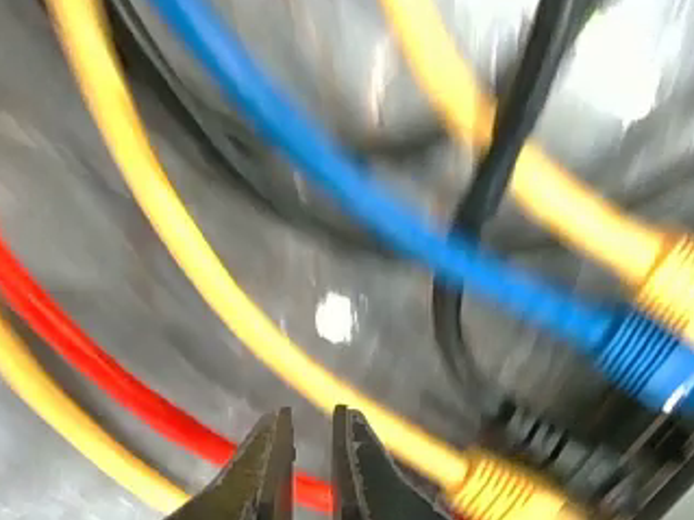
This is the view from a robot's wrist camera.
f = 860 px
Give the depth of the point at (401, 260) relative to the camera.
Looks like 0.180 metres.
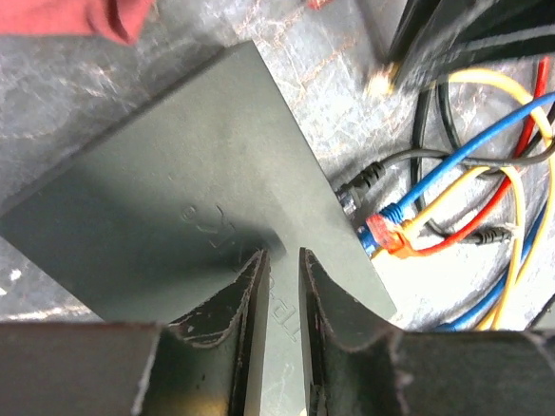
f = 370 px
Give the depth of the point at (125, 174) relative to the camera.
Looks like 0.120 metres.
